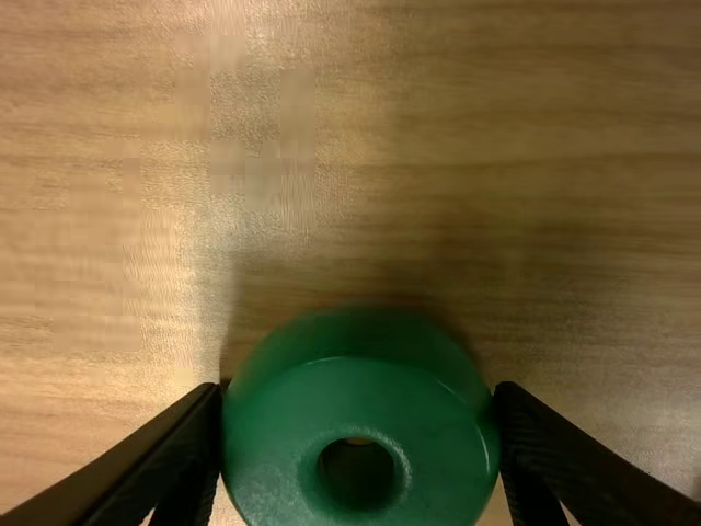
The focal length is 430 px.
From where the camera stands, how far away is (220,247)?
87mm

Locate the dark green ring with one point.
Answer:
[286, 466]

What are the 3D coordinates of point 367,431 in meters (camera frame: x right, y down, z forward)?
(0.002, 0.029, 0.074)

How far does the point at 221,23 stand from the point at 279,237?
0.04 m

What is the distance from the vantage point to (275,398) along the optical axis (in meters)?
0.07

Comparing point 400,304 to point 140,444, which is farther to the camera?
point 400,304

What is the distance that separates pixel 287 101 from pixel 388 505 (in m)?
0.08

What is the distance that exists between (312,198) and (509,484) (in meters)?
0.06

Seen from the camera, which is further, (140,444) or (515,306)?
(515,306)

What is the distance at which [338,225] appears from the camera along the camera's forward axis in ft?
0.28

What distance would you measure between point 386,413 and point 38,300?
0.08 metres

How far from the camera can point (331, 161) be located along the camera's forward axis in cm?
8.3

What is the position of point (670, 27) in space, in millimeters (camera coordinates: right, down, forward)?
(57, -42, 77)

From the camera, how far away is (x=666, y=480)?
0.339 feet

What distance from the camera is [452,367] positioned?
0.08 m

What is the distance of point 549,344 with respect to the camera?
9.3 cm

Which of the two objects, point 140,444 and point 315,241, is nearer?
point 140,444

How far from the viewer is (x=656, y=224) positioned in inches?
3.40
